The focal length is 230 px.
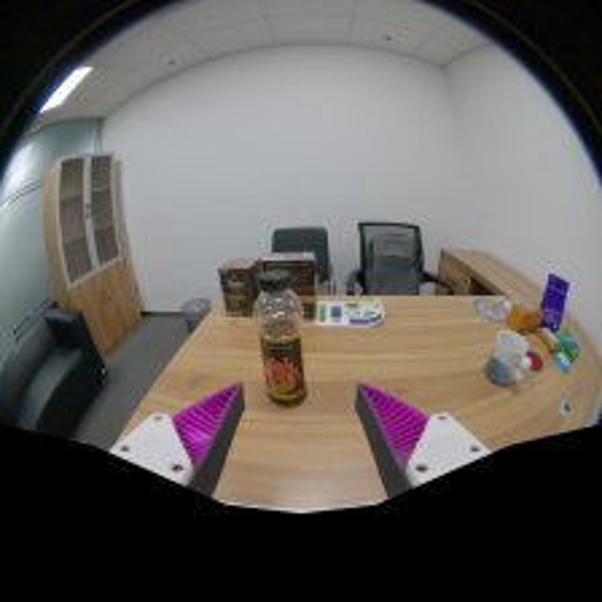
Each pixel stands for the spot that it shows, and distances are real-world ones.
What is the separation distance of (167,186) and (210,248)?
0.726 metres

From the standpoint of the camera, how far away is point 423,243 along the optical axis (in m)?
1.725

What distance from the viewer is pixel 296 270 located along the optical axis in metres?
0.584

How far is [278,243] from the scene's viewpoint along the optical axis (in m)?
1.590

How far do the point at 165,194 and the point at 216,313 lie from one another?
5.467 ft

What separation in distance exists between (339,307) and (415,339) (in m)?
0.249

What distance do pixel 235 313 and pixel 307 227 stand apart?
1.069 meters

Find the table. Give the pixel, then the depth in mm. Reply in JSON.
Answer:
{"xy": [404, 364], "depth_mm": 456}

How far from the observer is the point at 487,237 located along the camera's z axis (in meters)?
1.322

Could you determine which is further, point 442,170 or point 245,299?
point 442,170

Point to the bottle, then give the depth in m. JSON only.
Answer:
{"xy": [280, 350], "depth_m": 0.333}

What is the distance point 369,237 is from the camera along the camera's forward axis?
139.9 centimetres

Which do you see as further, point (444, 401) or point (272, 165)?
point (272, 165)

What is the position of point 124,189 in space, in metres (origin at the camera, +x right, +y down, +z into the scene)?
(-1.783, -1.107, 1.623)

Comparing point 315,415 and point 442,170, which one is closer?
point 315,415

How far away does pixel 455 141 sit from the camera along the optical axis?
4.232 feet

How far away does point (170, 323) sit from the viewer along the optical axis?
209.4 cm

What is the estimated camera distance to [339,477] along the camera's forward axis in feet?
0.824

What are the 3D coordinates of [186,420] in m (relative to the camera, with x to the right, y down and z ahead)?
(-0.057, 0.059, 0.094)
